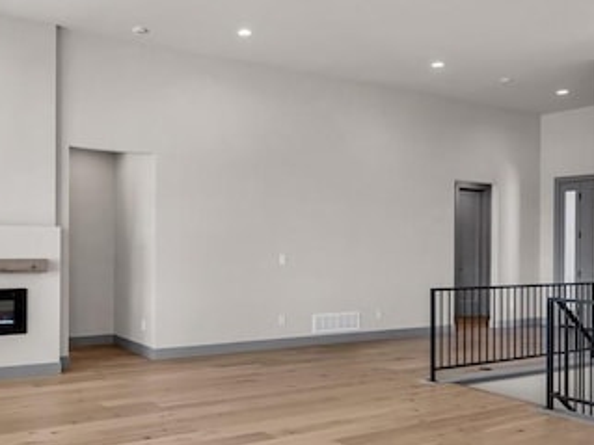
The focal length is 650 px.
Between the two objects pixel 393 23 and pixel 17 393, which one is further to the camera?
pixel 393 23

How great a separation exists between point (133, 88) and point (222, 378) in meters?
3.31

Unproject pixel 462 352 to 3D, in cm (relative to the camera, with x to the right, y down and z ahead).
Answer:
(198, 159, 818)

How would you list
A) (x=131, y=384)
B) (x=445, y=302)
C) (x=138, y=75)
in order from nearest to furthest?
(x=131, y=384) < (x=138, y=75) < (x=445, y=302)

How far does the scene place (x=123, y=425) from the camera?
453 centimetres

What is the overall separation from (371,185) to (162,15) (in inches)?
158

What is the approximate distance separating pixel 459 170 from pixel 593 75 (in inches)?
86.3

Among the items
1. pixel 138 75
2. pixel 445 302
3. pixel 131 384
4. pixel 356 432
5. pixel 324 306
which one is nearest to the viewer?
pixel 356 432

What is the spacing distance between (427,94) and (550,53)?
88.5 inches

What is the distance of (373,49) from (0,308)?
487 cm

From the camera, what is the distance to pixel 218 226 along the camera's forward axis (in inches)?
303

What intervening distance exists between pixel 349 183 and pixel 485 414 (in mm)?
4288

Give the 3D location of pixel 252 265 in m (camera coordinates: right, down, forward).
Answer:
(-0.56, 0.52, 7.93)

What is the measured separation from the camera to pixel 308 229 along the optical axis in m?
8.49

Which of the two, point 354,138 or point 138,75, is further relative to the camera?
point 354,138

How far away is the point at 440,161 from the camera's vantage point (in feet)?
32.6

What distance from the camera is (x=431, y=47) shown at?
751cm

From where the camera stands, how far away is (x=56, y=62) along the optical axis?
654 centimetres

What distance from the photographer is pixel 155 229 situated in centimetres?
723

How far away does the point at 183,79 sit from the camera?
24.5 ft

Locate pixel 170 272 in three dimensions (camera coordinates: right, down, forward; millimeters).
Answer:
(-1448, 572, 7282)

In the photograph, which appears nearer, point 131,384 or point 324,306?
point 131,384

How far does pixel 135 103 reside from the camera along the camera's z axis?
709 centimetres
